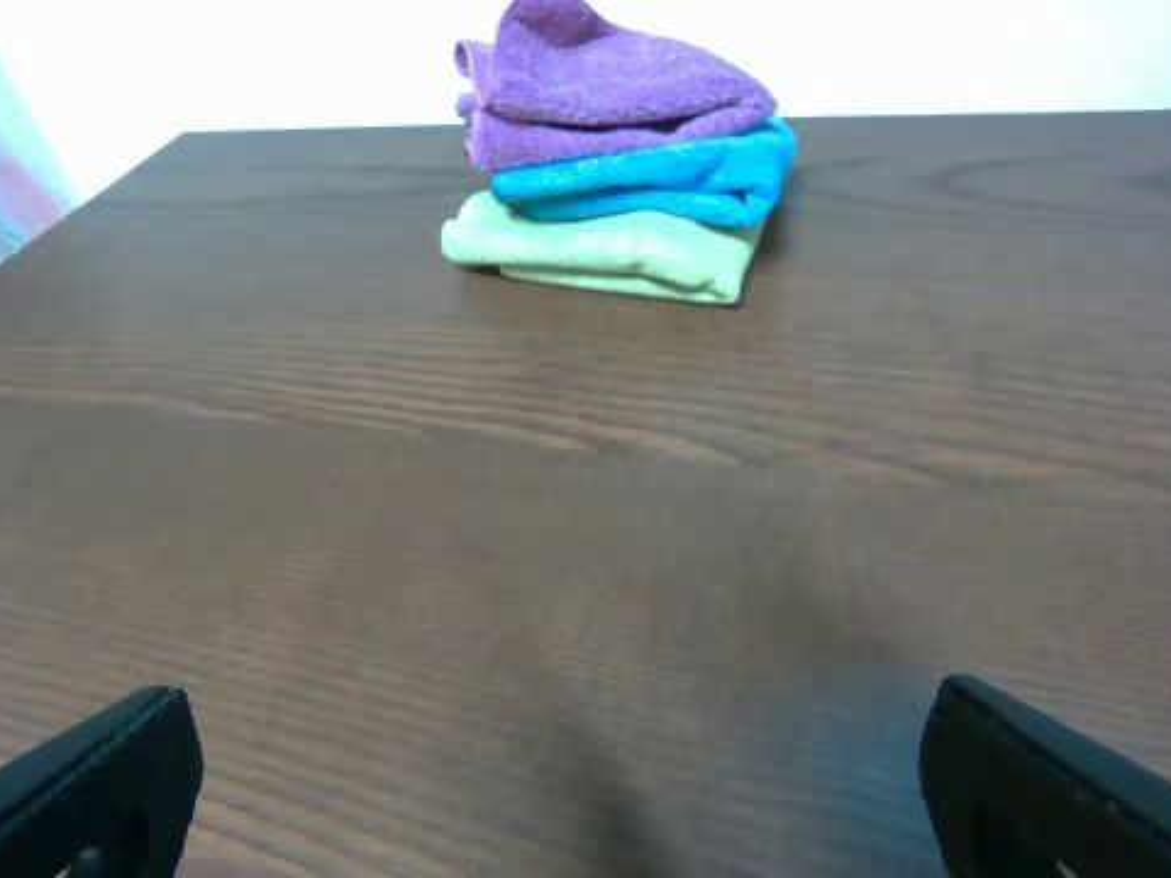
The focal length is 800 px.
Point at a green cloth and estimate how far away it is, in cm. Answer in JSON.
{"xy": [640, 254], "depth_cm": 39.1}
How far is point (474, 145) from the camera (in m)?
0.399
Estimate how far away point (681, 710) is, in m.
0.244
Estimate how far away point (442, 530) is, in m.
0.312
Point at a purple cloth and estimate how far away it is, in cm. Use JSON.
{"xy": [591, 89], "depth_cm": 37.9}
